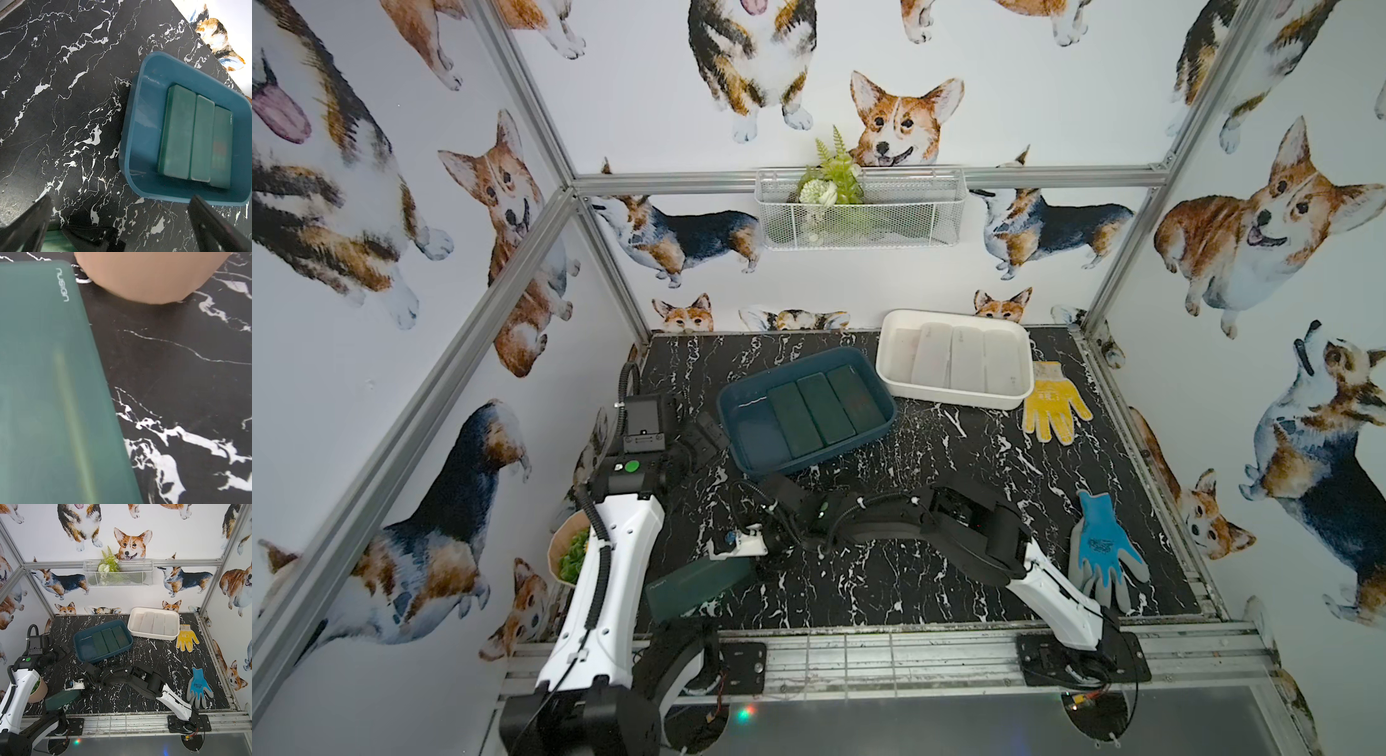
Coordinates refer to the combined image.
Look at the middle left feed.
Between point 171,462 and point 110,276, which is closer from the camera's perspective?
point 171,462

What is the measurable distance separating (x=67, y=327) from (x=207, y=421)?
0.295ft

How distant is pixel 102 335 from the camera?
0.512 ft

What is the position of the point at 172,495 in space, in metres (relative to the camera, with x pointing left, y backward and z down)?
(-0.020, -0.115, 0.052)

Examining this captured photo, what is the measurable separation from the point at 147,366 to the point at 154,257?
0.198 feet

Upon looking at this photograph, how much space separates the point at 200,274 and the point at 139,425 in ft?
0.347

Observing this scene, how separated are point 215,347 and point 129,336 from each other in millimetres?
58

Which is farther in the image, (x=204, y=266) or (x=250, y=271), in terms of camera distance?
(x=250, y=271)

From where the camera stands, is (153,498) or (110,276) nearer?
(153,498)

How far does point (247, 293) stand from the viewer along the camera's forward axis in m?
0.221

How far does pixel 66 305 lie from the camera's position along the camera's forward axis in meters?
0.122

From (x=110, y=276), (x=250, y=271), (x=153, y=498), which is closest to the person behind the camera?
(x=153, y=498)

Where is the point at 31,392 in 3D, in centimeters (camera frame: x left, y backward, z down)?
(4.0, -9.5, 0.6)

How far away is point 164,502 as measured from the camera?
11.2 cm

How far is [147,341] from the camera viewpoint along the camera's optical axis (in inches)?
6.48

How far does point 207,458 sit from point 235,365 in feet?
0.221

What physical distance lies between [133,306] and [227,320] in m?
0.068

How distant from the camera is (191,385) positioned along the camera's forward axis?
0.156 metres

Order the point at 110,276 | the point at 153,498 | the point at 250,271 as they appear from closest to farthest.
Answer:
the point at 153,498 → the point at 110,276 → the point at 250,271

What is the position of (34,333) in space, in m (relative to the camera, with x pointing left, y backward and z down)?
(0.044, -0.110, -0.020)

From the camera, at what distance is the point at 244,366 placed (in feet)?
0.583

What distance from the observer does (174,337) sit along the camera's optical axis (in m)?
0.173

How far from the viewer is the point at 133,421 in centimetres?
13.0
